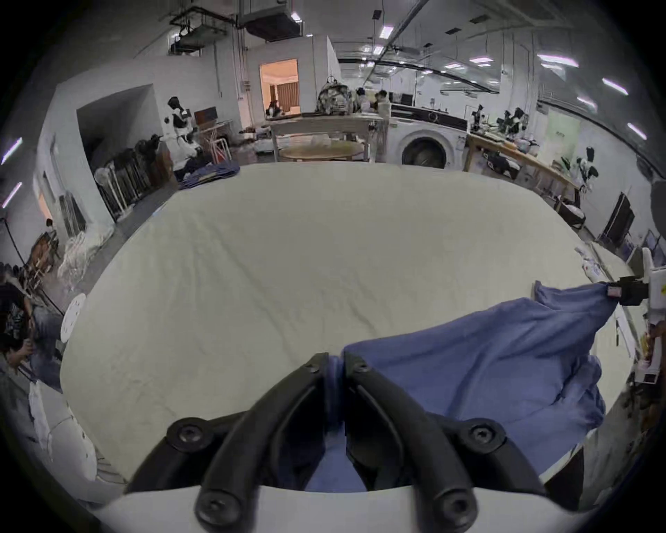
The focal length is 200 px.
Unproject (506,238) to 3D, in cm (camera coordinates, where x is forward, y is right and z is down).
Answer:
(42.0, 49.3, -8.1)

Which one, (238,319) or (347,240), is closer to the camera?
(238,319)

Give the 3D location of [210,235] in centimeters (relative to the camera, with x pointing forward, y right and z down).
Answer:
(42.5, -30.4, -7.8)

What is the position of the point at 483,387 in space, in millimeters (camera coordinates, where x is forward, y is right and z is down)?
(152, 168, 136)

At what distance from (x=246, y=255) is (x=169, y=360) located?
0.246 meters

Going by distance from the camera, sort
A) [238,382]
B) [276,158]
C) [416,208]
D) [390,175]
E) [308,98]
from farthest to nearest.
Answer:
1. [308,98]
2. [276,158]
3. [390,175]
4. [416,208]
5. [238,382]

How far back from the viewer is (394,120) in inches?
39.94

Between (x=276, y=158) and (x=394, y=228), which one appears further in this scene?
(x=276, y=158)

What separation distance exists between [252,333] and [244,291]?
0.268 feet

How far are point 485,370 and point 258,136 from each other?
12.807ft

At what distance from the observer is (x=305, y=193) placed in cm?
56.4

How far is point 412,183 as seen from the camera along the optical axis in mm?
631

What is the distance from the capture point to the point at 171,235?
43.6 cm

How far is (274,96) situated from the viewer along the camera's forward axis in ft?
13.902

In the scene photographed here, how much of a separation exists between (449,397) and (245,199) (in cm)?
65.4

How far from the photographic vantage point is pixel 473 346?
0.185 meters

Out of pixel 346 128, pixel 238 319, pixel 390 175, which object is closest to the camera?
pixel 238 319

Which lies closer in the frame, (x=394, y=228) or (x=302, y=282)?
(x=302, y=282)

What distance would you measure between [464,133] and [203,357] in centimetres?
171.1

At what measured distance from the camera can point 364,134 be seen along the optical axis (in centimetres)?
132.8

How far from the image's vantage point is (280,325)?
0.274m

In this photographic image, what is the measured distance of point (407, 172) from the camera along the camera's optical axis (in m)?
0.717

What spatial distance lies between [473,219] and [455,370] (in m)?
0.484
